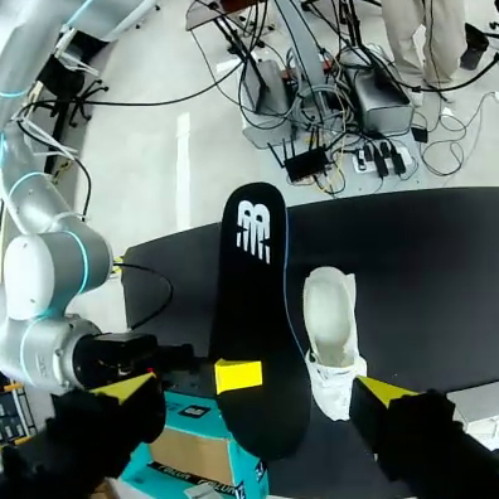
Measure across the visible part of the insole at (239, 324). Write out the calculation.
Actual size ~ 6.5 cm
Edges: (212, 328), (287, 318)
Size in the image = sqrt((287 - 212)**2 + (328 - 318)**2) = 76 px
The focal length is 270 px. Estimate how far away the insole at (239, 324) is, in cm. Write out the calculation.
Distance from the camera = focal length * actual size / size in the image = 270 * 6.5 / 76 = 23.1 cm
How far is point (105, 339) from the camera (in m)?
0.232
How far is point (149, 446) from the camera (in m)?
0.679
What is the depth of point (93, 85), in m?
2.071
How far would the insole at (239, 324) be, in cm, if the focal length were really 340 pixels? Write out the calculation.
Distance from the camera = focal length * actual size / size in the image = 340 * 6.5 / 76 = 29.1 cm
